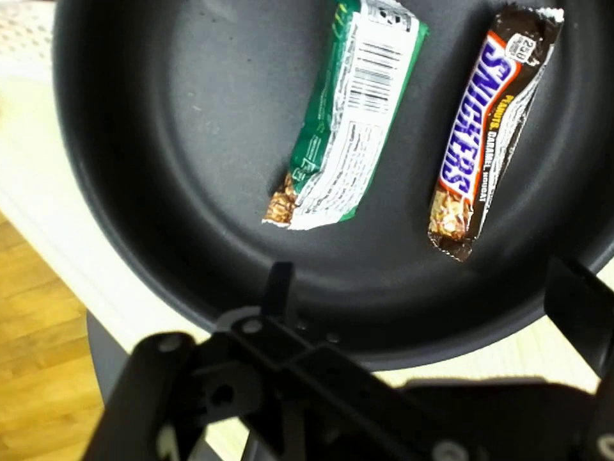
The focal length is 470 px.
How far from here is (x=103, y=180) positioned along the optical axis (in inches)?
8.60

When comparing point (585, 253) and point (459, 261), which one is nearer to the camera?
point (585, 253)

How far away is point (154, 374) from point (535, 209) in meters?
0.252

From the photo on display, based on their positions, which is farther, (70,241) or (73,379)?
(73,379)

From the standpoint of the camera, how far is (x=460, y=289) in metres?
0.296

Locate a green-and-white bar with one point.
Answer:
[345, 121]

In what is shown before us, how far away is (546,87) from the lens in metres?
0.252

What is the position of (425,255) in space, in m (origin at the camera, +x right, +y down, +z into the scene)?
(0.077, 0.016, 0.300)

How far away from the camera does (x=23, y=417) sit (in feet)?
4.722

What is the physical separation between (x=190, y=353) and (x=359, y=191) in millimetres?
159

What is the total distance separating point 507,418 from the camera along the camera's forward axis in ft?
0.283

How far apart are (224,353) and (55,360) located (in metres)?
1.430

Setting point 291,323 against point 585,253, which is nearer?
point 291,323

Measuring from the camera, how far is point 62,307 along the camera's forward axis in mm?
1246

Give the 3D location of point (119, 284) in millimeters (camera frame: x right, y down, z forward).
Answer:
(-124, 36, 317)

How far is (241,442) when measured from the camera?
0.402m

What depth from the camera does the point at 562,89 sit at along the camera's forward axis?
0.252 m

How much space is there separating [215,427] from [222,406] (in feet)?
1.006
